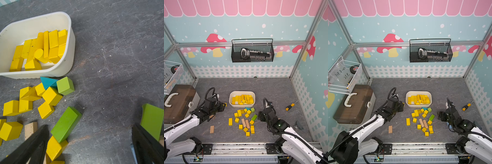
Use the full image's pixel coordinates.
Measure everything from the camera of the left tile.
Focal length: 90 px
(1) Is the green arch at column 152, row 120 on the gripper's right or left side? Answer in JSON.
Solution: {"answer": "right"}
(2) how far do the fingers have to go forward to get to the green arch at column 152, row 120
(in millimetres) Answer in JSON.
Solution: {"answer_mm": 47}
